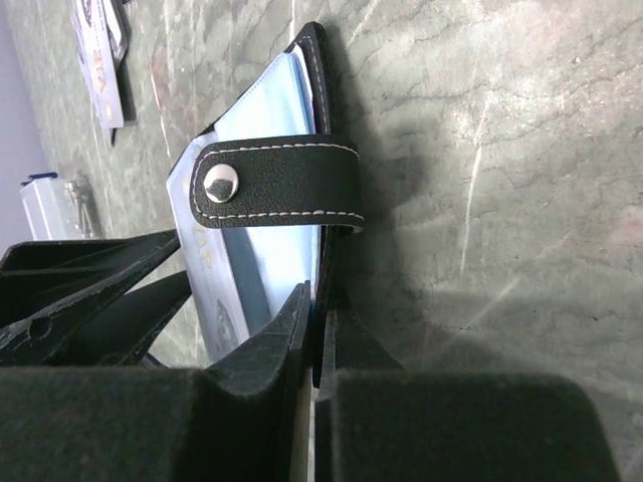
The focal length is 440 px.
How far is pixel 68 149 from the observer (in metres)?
0.494

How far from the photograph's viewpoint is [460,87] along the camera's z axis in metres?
0.097

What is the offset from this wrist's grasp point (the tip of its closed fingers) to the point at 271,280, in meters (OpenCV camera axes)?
(-0.018, -0.005, 0.000)

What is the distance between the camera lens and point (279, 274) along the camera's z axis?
14.5 centimetres

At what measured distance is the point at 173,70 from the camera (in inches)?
8.65

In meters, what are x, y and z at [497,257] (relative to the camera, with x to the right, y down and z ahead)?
(0.041, 0.004, 0.101)

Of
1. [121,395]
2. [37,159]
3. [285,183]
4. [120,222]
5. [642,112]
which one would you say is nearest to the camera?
[121,395]

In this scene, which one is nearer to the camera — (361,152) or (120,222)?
(361,152)

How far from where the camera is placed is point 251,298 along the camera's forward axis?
0.511 ft

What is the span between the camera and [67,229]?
0.445 metres

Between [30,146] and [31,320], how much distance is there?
0.602 m

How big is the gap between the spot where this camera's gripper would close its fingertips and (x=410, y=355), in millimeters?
36

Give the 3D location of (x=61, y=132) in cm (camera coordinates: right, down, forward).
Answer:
(-28.9, -12.2, 49.5)

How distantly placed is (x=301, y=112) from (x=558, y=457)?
110 mm

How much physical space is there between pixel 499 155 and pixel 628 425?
0.203 feet

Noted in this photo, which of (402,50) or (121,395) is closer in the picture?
(121,395)

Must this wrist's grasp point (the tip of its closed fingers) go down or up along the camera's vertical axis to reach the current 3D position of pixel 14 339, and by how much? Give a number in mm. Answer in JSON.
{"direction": "down", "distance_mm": 20}

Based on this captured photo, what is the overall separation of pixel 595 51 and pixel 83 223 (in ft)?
1.563

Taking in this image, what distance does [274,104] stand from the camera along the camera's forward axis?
0.132 m

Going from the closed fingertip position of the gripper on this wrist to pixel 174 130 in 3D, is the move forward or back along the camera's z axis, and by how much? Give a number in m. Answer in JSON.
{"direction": "forward", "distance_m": 0.088}

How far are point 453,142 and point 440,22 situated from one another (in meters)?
0.027

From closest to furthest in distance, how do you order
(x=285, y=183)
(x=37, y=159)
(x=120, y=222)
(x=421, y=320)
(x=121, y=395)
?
(x=121, y=395) → (x=285, y=183) → (x=421, y=320) → (x=120, y=222) → (x=37, y=159)

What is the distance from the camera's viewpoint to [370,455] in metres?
0.029

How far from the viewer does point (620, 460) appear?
0.089 meters

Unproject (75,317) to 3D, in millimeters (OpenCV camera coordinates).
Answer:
(-106, 33, 191)

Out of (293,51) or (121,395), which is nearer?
(121,395)

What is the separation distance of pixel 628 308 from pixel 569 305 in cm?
1.1
